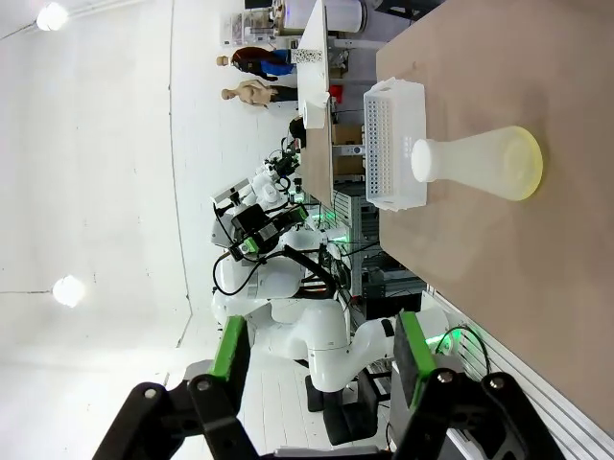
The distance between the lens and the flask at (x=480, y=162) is 0.35 m.
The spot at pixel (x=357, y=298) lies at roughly 2.07 m from the camera.
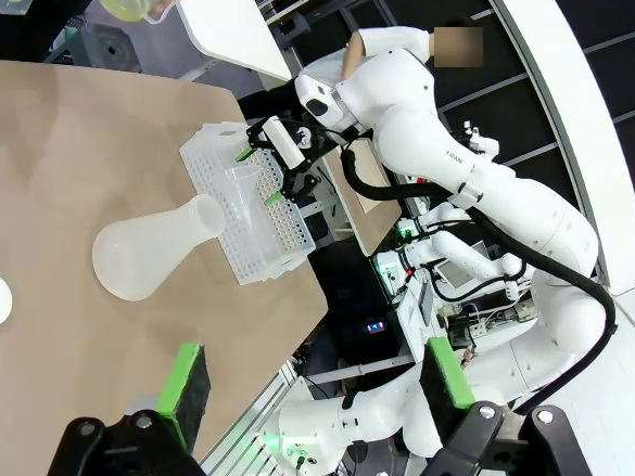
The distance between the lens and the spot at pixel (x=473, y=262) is 1.66 m.
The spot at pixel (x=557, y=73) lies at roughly 3.57 m from the camera.
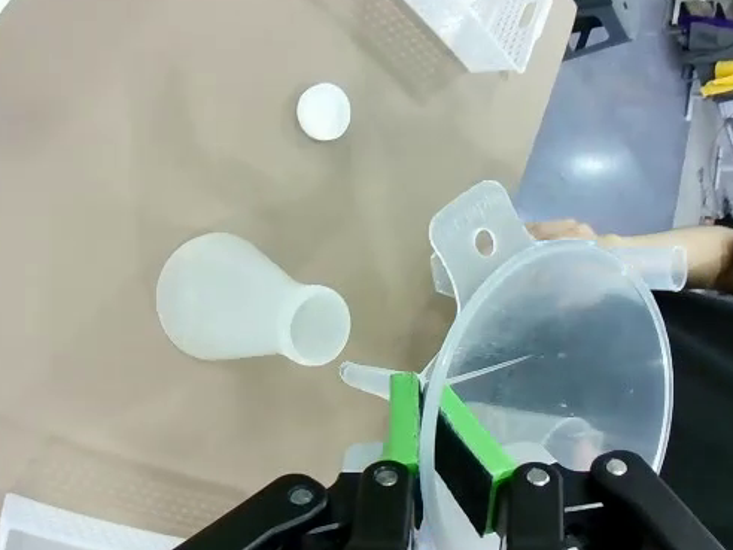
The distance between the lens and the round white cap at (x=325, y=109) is 0.49 m.
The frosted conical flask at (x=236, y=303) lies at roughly 0.34 m from the camera.
